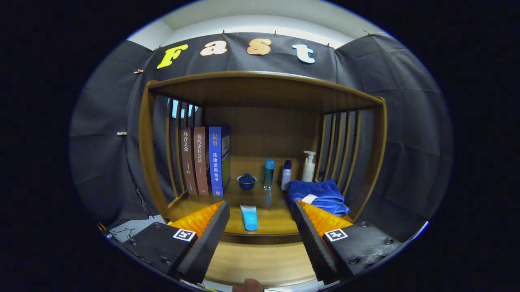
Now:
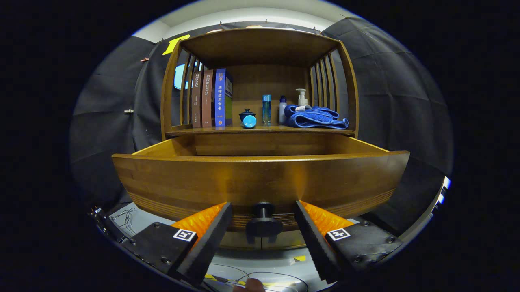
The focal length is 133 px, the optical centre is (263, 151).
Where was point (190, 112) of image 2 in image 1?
[184, 179]
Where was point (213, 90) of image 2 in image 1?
[206, 156]
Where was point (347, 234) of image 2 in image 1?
on the gripper
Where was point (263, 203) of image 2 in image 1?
out of view
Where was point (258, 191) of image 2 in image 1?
out of view
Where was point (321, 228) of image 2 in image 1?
on the gripper
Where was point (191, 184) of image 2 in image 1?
out of view
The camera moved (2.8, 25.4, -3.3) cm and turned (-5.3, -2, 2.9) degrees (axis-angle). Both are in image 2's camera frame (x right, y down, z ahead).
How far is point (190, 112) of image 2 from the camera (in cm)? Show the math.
Match in image 1: (184, 179)
Lens distortion: too large to triangulate
Estimated depth: about 42.7 cm
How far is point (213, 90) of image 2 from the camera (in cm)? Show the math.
Match in image 1: (206, 156)
Lens distortion: too large to triangulate
Estimated depth: about 43.2 cm
